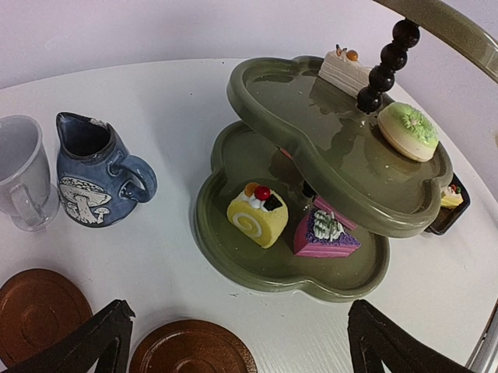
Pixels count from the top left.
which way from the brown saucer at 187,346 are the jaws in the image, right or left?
Right
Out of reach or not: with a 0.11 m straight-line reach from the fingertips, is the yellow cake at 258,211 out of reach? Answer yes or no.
Yes
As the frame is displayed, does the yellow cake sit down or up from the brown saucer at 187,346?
Up
